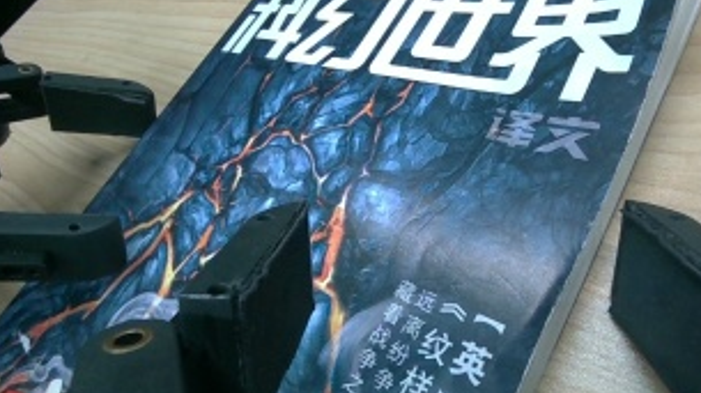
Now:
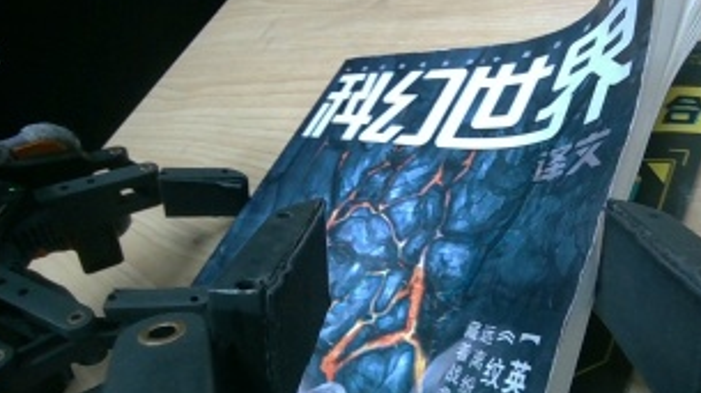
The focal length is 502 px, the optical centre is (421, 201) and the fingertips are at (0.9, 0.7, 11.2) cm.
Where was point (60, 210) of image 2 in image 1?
out of view
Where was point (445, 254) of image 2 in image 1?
[371, 197]
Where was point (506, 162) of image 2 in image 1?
[451, 103]
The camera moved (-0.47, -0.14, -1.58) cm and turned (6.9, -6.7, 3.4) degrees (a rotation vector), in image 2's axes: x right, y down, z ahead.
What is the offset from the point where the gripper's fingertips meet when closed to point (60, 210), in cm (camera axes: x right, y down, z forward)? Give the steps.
In image 1: out of view, so can't triangulate
Depth by eye: about 20.2 cm
Right of the camera: about -14.7 cm
Down from the camera: about 0.3 cm
From the fingertips = (right, down, depth) - fingertips = (-14.7, 0.3, 20.2) - (0.9, 0.7, 11.2) = (-15.6, -0.4, 9.0) cm
Would the fingertips close on that exact spot? no
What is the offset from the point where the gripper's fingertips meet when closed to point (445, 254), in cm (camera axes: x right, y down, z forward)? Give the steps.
In image 1: (371, 197)
Lens distortion: small
With the camera's turn undone = (371, 197) rotated by (-6.9, 6.7, -3.4) degrees = (431, 259)
Parallax in x = 431 - 445 = -14 px
Pixels from centre = 431 - 421 = 10 px
Depth = (focal length * move right - pixels from centre * move ahead) / parallax = (502 * (-0.47) - 10 * (-1.58)) / (-14) = (-235.94 - (-15.8)) / (-14) = -220.14 / (-14) = 15.7 cm
Right of the camera = (x - centre x) * depth / focal length = (445 - 421) * 15.7 / 502 = 0.8 cm
Down from the camera = (y - centre y) * depth / focal length = (254 - 201) * 15.7 / 502 = 1.7 cm
From the fingertips = (right, down, depth) - fingertips = (0.8, 1.7, 15.7) - (0.9, 0.7, 11.2) = (-0.1, 1.0, 4.5) cm
Would the fingertips close on that exact spot? no
